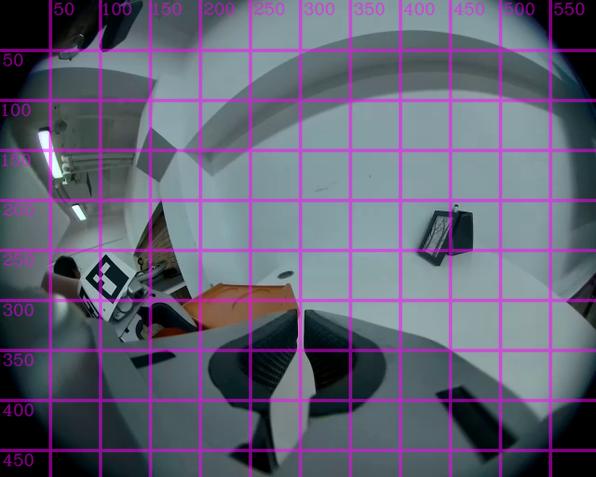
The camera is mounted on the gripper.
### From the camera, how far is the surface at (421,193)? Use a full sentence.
The surface at (421,193) lies at roughly 402 millimeters from the camera.

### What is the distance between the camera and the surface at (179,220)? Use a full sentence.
The camera is separated from the surface at (179,220) by 724 millimeters.

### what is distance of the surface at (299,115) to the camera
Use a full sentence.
Relative to the camera, the surface at (299,115) sits at a depth of 504 millimeters.

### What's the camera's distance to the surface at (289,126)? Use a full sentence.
The distance between the lens and the surface at (289,126) is 536 millimeters.

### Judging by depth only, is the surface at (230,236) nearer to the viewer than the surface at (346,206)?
No.

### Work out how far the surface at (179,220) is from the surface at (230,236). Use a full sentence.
The surface at (230,236) lies at a distance from the surface at (179,220) of about 355 millimeters.

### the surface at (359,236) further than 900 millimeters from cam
No.

